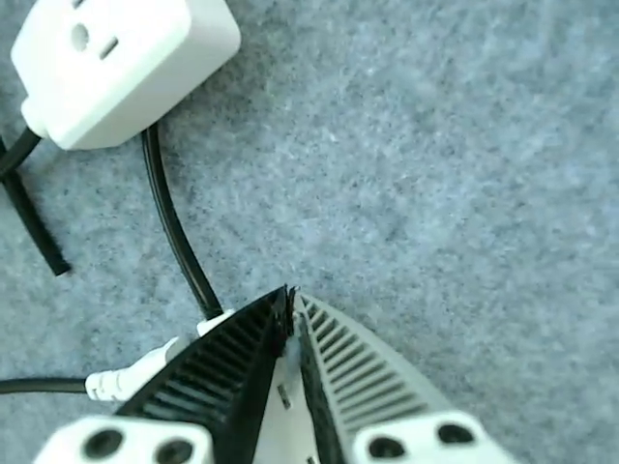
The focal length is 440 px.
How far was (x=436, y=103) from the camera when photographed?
0.334ft

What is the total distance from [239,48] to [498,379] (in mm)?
112

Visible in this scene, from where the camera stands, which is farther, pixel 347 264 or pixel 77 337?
pixel 77 337

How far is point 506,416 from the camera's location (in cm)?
12.6

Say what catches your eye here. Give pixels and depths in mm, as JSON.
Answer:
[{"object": "white outlet socket", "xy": [116, 57], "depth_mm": 90}]

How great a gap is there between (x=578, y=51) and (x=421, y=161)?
0.04m

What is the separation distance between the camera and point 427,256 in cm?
11.4

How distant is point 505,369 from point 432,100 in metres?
0.08

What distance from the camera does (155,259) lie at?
0.13 metres

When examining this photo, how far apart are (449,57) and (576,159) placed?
1.47 inches

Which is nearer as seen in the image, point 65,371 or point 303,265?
point 303,265

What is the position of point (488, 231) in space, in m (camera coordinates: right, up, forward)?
(0.045, 0.000, 0.109)

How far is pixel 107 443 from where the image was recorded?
0.07 m

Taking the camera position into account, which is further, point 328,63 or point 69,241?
point 69,241

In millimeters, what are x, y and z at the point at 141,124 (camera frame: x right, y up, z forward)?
(-42, 27, 110)

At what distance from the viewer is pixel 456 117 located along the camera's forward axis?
102 millimetres

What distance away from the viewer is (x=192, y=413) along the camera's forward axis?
0.270 feet

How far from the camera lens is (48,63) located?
0.316 ft
